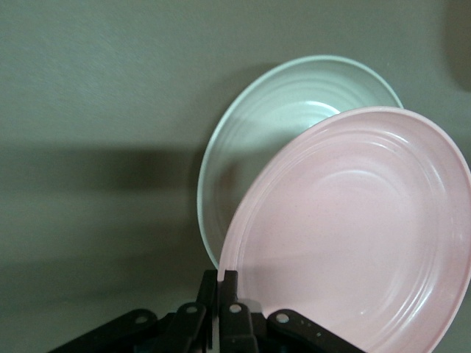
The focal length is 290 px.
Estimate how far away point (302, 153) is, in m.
0.152
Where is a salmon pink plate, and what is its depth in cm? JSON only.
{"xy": [354, 234], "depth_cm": 17.9}
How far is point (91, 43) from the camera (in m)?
0.170
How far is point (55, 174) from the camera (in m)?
0.177
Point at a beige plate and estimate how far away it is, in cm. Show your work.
Position in the image: (273, 124)
Edge pixels: (196, 208), (362, 64)
Span in the image = √((362 - 196)² + (208 - 64)²) = 220 px
Actual span ≈ 17.3 cm
Distance from the camera = focal length · actual span / span in the image = 290 · 17.3 / 220 = 22.8 cm
